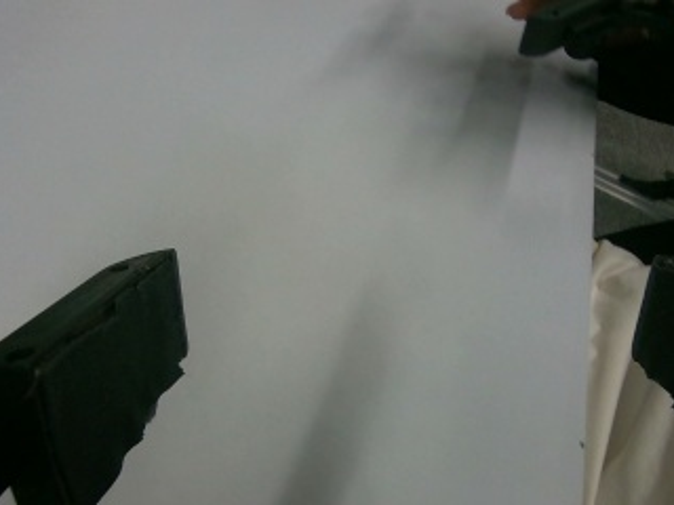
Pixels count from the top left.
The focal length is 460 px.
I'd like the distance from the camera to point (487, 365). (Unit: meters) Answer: 0.21 meters.
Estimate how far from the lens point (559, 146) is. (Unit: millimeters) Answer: 302 millimeters, roughly.
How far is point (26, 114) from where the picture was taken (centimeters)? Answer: Close to 23 centimeters.
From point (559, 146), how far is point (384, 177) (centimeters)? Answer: 14 centimeters
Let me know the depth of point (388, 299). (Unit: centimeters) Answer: It's 22 centimeters away.
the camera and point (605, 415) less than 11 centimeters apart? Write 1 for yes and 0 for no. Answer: 0
